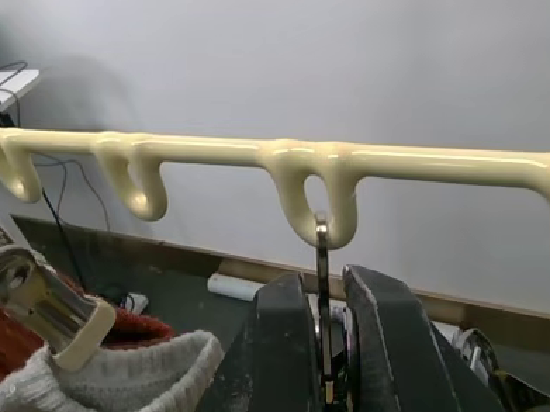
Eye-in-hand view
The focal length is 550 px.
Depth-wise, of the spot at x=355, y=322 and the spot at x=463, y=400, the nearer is the spot at x=463, y=400.
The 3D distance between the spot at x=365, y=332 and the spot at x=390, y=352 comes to 0.011 m.
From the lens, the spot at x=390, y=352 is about 0.070 m away.
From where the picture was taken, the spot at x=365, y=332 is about 0.080 m away.
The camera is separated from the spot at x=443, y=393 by 0.064 m.
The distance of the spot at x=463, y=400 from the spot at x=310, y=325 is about 0.022 m.
